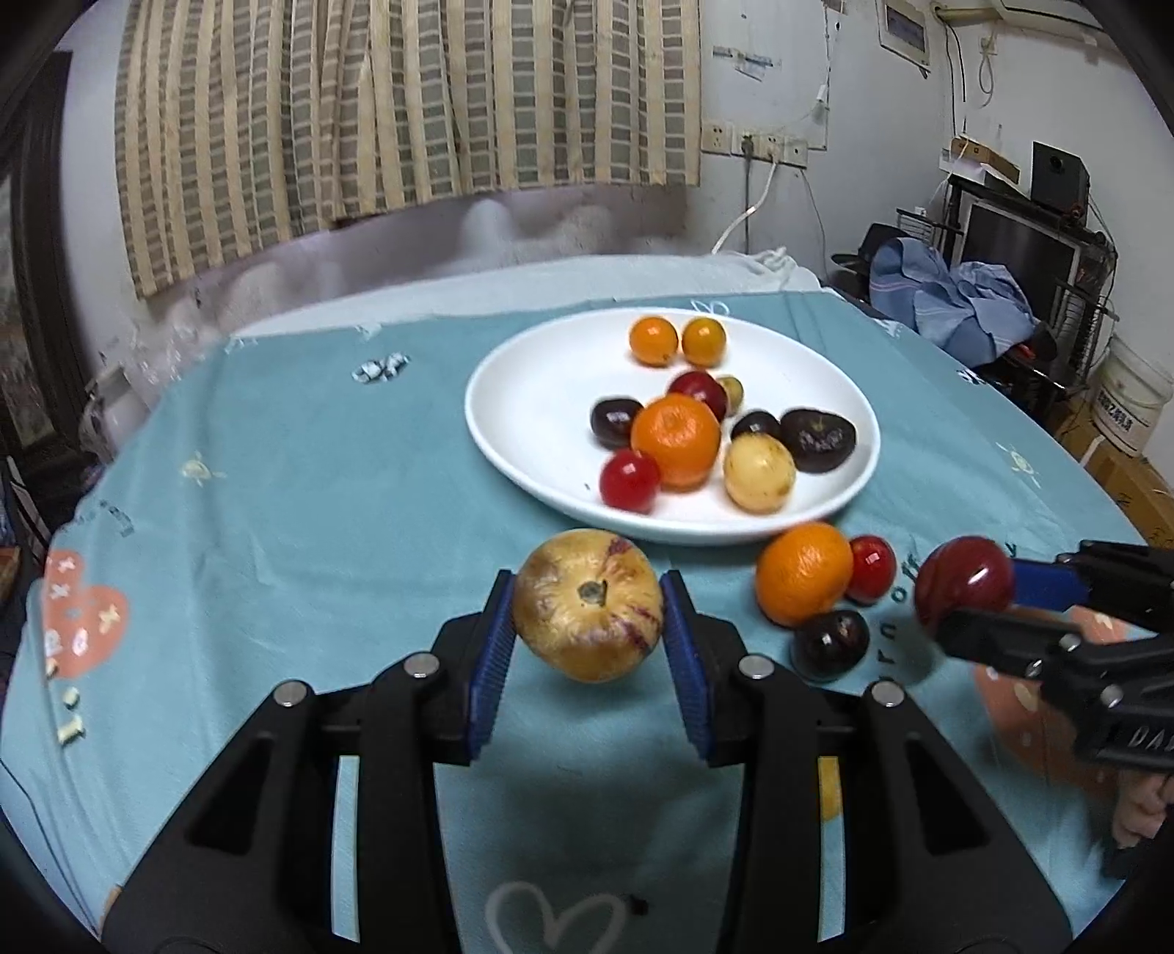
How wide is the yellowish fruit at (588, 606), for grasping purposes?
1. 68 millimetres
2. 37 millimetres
2
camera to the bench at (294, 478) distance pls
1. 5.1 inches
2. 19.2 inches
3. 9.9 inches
3
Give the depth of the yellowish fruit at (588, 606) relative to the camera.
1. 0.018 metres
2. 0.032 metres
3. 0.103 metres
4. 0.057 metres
3
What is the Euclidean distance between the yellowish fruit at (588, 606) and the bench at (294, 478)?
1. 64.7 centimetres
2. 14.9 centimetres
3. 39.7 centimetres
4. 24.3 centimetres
4
